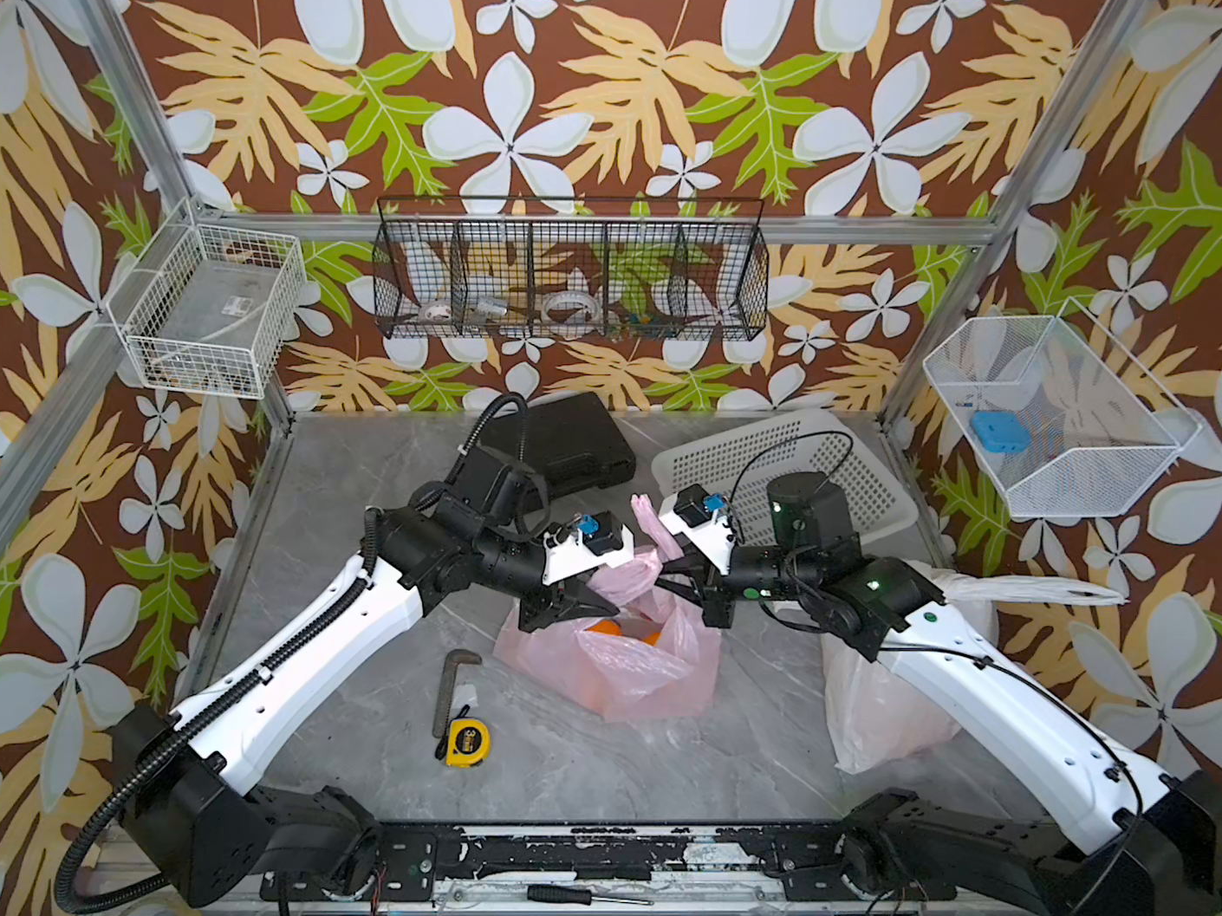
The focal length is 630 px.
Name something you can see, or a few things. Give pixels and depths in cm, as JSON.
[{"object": "white mesh basket", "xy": [1064, 421], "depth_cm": 83.3}, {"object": "large metal hex key", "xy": [453, 659], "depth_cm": 91.9}, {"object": "white tape roll in basket", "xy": [562, 305], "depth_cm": 100.1}, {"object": "black wire basket", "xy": [458, 267], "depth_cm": 98.1}, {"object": "blue object in basket", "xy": [998, 431], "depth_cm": 84.2}, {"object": "white wire basket", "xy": [209, 311], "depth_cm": 86.4}]
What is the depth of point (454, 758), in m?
0.818
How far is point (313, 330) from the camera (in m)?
1.119
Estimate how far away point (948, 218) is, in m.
0.951
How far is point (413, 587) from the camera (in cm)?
50.0
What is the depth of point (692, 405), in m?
1.259
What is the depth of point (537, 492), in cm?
104.8
